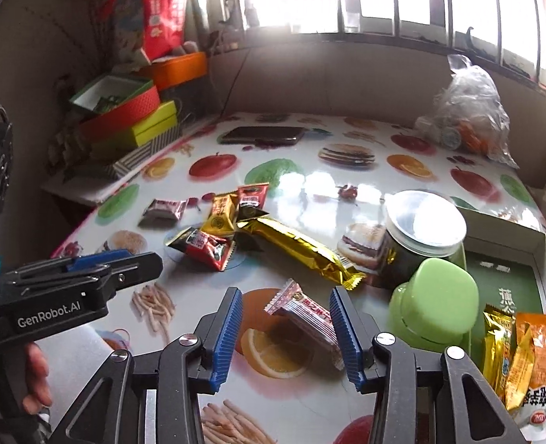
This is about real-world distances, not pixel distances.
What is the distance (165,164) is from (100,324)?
0.33 meters

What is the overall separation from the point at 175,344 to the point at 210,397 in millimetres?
102

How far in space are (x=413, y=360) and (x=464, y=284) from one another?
8.5cm

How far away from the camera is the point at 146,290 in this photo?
21.3 cm

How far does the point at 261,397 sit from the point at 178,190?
304 millimetres

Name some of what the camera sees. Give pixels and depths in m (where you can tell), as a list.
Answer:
- clear lid (422, 237)
- green box (536, 272)
- small pink-white candy (308, 314): 0.159 m
- long gold bar (300, 249): 0.207 m
- green lidded container (434, 304): 0.103 m

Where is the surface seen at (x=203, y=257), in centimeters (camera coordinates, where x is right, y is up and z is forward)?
(-6.6, -3.3, 22.3)

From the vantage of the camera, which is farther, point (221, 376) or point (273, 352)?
point (273, 352)

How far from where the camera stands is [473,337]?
4.99 inches

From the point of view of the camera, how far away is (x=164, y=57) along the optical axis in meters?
0.51

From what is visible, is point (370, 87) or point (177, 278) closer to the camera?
point (177, 278)

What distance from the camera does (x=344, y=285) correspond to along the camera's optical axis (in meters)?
0.17

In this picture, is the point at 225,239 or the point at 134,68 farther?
the point at 134,68

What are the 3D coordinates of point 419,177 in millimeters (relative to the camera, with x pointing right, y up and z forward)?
(215, 67, 307)

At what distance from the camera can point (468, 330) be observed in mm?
89

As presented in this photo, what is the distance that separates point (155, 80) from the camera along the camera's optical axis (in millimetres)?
489

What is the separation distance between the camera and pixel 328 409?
0.12 metres

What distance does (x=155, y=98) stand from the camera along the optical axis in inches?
18.18
